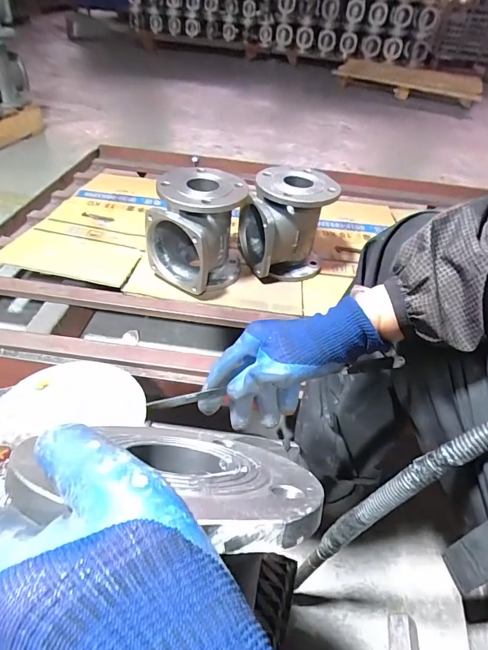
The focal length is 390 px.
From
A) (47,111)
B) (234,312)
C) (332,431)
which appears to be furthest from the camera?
(47,111)

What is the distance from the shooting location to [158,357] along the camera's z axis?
2.266 ft

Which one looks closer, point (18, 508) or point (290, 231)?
point (18, 508)

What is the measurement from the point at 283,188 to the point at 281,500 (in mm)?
708

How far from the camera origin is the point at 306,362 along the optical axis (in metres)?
0.331

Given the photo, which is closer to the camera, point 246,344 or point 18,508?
point 18,508

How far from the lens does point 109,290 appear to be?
801 millimetres

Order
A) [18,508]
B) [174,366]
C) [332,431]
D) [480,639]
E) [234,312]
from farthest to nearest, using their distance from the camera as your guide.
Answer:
[234,312] > [174,366] > [332,431] > [480,639] > [18,508]

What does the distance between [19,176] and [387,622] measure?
1.618 meters

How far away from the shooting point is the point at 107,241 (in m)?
0.935

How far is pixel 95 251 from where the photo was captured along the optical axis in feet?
2.952

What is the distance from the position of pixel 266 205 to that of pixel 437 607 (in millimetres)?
733

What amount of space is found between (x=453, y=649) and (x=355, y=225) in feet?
3.039

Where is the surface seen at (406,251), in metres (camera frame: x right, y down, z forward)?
(0.138, -0.063, 0.331)

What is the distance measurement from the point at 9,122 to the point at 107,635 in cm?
186.9

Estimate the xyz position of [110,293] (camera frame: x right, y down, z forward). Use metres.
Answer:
(-0.272, -0.064, 0.793)

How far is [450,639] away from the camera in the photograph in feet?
1.695

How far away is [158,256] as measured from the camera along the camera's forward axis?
81.7 centimetres

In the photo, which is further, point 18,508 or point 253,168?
point 253,168

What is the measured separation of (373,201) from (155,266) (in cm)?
86.5

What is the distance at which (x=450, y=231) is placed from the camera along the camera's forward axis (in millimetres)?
316

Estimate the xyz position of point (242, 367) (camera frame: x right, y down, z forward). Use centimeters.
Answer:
(-0.1, 4.0, 36.7)

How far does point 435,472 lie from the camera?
33.3cm
